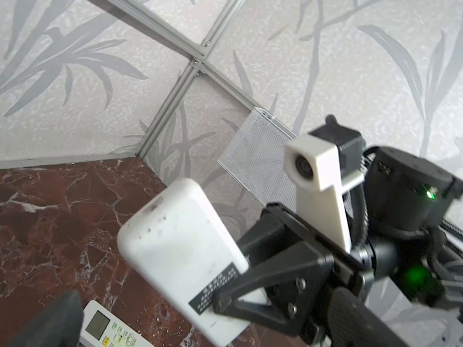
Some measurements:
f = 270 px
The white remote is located 41 cm from the end effector's fingertips.
